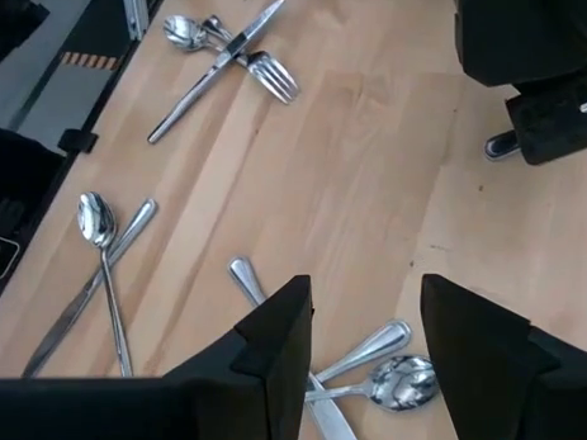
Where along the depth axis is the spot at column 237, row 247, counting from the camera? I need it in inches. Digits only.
15.4
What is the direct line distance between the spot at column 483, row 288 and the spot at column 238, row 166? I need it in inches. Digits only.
10.2
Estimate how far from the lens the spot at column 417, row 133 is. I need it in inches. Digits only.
14.5
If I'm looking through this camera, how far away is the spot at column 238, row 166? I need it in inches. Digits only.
16.7
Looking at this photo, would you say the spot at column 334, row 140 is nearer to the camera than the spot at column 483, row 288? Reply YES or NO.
NO.
